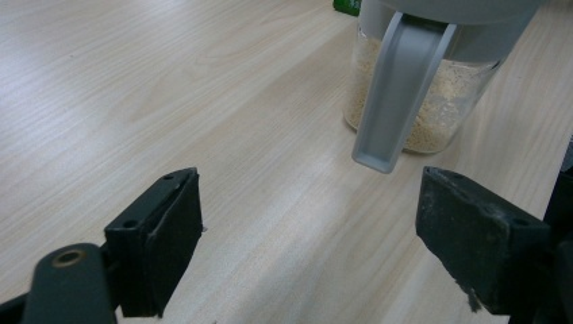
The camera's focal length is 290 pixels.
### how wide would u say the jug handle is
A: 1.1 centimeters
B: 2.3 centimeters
B

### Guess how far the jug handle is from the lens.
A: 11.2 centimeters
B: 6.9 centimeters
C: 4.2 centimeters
A

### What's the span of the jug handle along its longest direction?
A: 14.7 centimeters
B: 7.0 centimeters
B

